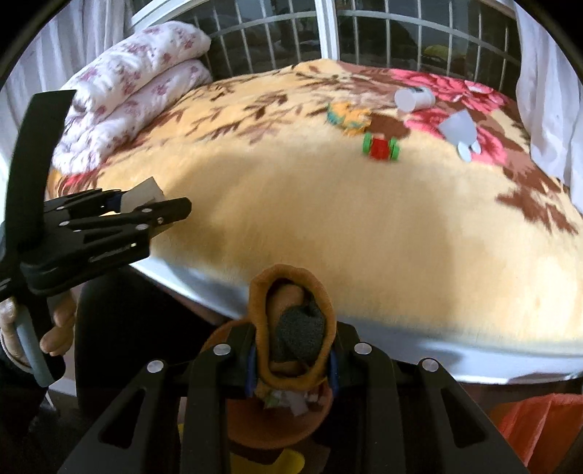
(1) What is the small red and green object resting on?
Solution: It is resting on the patterned sheet that covers the bed.
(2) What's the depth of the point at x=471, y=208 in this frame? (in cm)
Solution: ~14.8 cm
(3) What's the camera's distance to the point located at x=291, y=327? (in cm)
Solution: ~8.9 cm
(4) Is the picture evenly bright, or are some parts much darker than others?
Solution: It is uneven, with the bed brightly lit and the lower part of the picture quite dark.
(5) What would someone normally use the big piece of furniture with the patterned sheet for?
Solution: It is a bed, normally used for sleeping or resting.
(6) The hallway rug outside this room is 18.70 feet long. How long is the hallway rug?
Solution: The hallway rug is 18.70 feet long.
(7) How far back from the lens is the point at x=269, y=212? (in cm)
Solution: ~17.1 cm
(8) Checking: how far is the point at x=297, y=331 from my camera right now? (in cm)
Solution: ~8.7 cm
